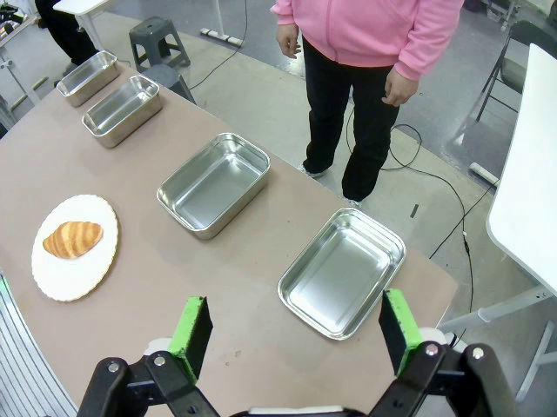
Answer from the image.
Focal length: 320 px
In this photo, of point x=403, y=144 and the bread at x=72, y=240, the one closer to the camera is the bread at x=72, y=240.
In this photo, of point x=523, y=256 and point x=486, y=49, the one closer to the camera is point x=523, y=256.
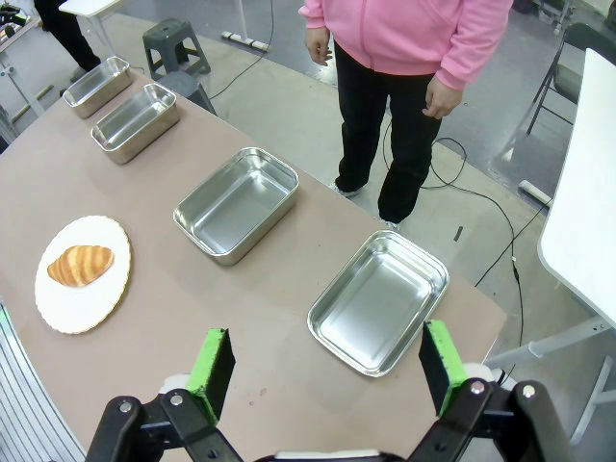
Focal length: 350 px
In this photo, of point x=44, y=442 and point x=565, y=148, the one closer to the camera is point x=44, y=442.
In this photo, of the bread at x=80, y=265 and point x=436, y=201, the one closer to the camera is the bread at x=80, y=265.
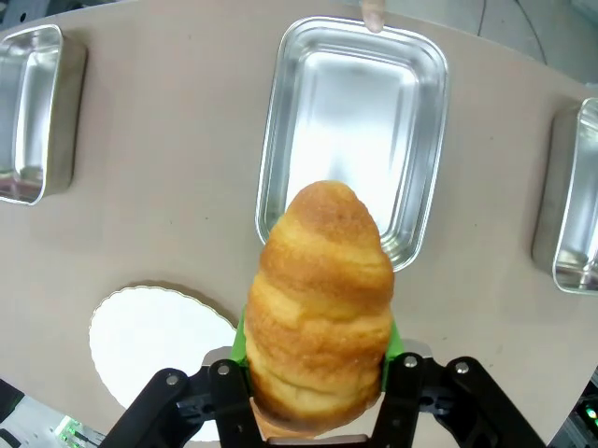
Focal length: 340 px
In this photo, of the person at x=373, y=13 and the bread at x=320, y=308, the one closer to the camera is the bread.
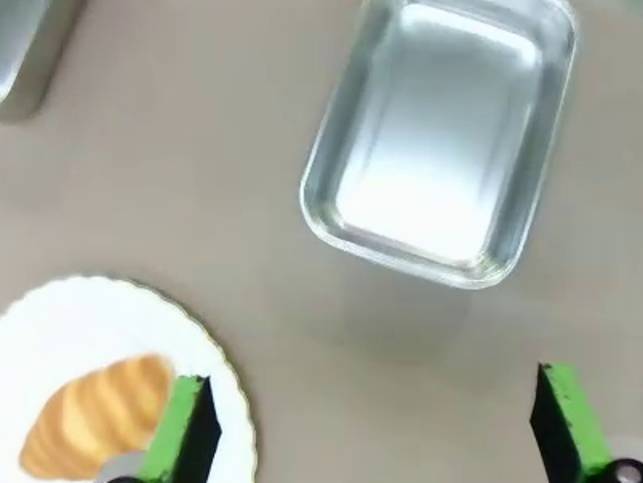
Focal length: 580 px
In this photo, of point x=19, y=27 and the bread at x=95, y=411, the one closer to the camera is the bread at x=95, y=411.
